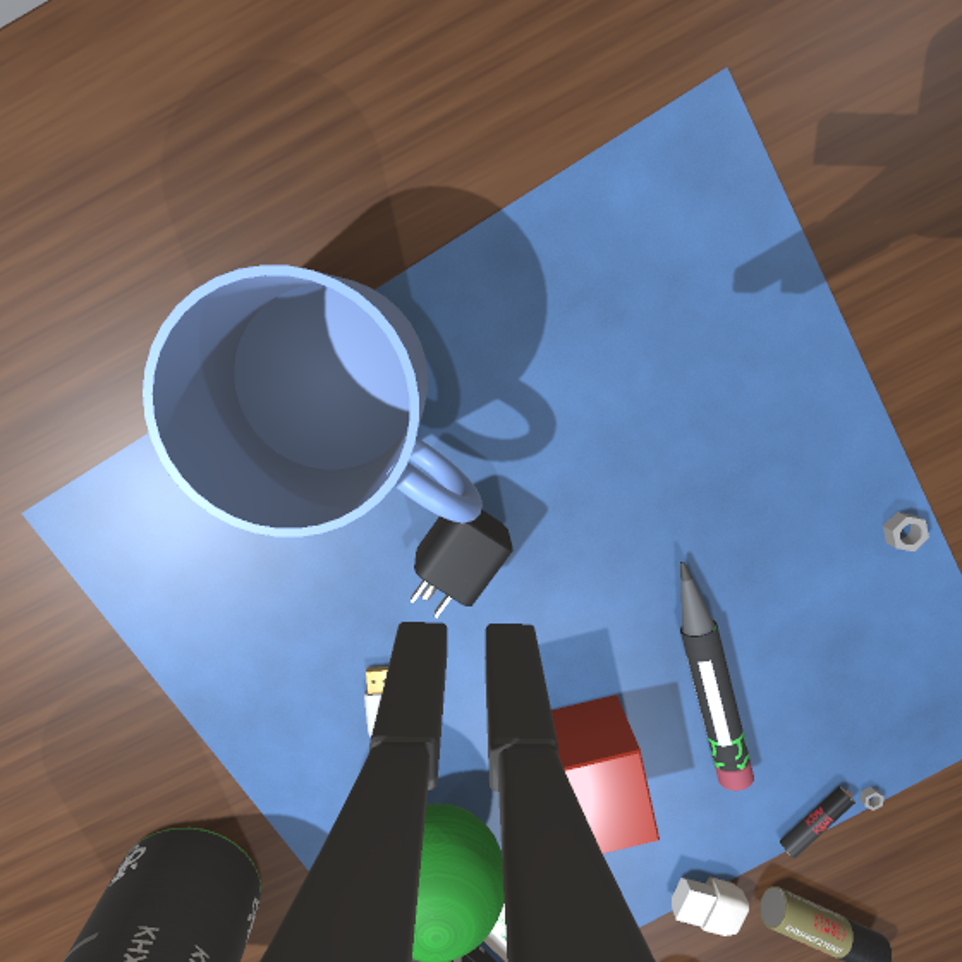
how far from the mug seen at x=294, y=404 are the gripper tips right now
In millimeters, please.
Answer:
213
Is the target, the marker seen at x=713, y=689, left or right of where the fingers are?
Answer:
right
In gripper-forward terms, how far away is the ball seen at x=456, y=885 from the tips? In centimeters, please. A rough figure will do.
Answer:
15
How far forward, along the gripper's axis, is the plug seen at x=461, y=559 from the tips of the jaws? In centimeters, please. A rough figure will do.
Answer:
17
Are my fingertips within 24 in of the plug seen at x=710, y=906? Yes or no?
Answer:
yes
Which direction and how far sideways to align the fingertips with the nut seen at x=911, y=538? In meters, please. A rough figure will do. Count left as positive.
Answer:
-0.21
